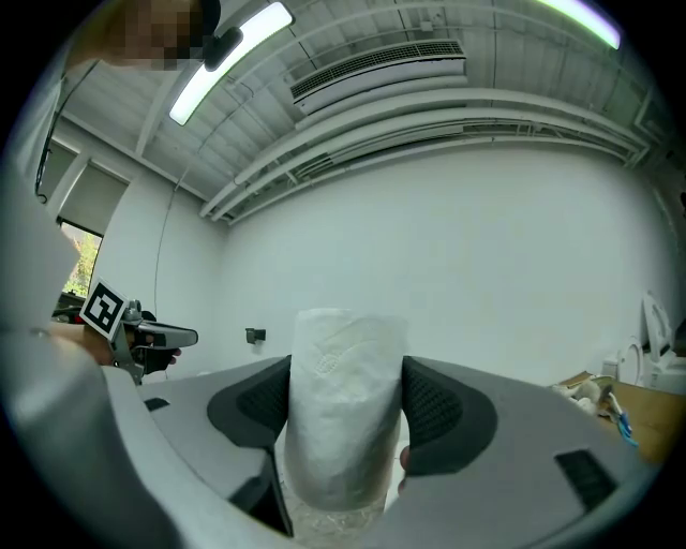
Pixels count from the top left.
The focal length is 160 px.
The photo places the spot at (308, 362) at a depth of 0.07 metres.
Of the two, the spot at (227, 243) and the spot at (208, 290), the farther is the spot at (227, 243).
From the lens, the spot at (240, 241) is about 2.12 metres away.
